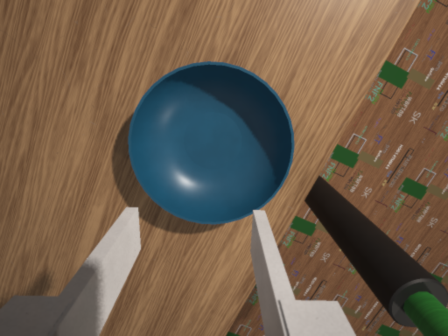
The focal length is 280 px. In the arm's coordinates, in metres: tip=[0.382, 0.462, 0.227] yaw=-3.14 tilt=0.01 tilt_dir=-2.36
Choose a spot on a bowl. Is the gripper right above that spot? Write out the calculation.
Bowl: at (211, 143)
Where the gripper would land: (210, 138)
Gap right in the picture ≈ 0.002 m
Gap up in the picture ≈ -0.006 m
Picture right, in the arm's axes = (cos(yaw), sin(yaw)) = (cos(-3.14), sin(-3.14)) = (-1.000, -0.002)
Picture up, in the arm's axes = (-sin(yaw), cos(yaw)) = (0.002, -1.000)
Move = gap right × picture right + gap up × picture up = 0.002 × (-1.000, -0.002) + (-0.006) × (0.002, -1.000) = (-0.002, 0.006) m
New position = tip + move = (0.382, 0.462) + (-0.002, 0.006) = (0.380, 0.468) m
Distance to move = √((-0.002)² + 0.006²) = 0.006 m
Lined up (within 0.02 m)? 0.006 < 0.02, so yes
